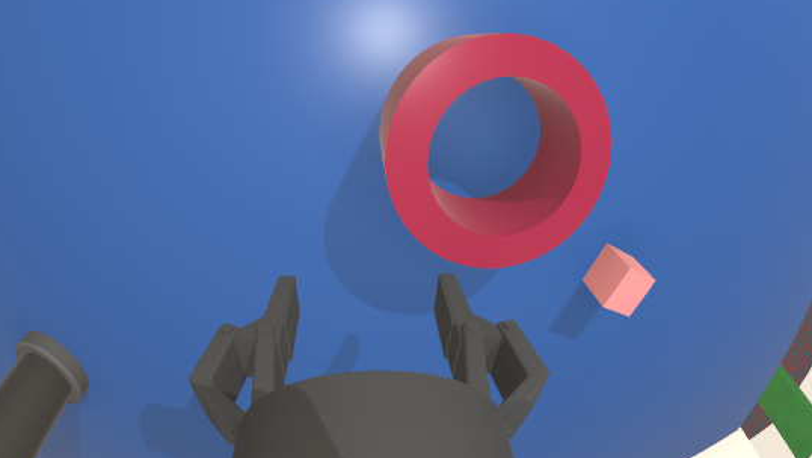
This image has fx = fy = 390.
planar TCP move to the surface at (536, 70) = right 7.2 cm, up 10.0 cm
the cube fingertip range = 17.3 cm
lens-to-surface at (725, 121) distance = 19.0 cm
the roll of tape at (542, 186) height off gripper centerline, wrist view = up 3.6 cm
TCP correction for the surface at (725, 121) = right 27.2 cm, up 8.7 cm
